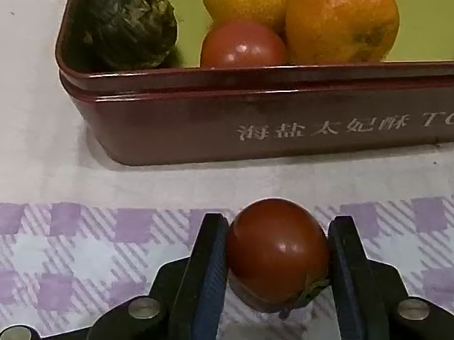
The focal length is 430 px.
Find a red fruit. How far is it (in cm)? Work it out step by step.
Position in the image: (240, 42)
Edge pixels: (202, 44), (281, 41)
Size in pixels = sqrt((281 - 202)**2 + (44 - 41)**2) = 79 px
Actual size ~ 2.8 cm
Depth = focal length * actual size / size in pixels = 430 * 2.8 / 79 = 15.2 cm
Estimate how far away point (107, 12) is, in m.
0.139
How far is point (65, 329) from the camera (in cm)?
11.5
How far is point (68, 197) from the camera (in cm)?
14.0
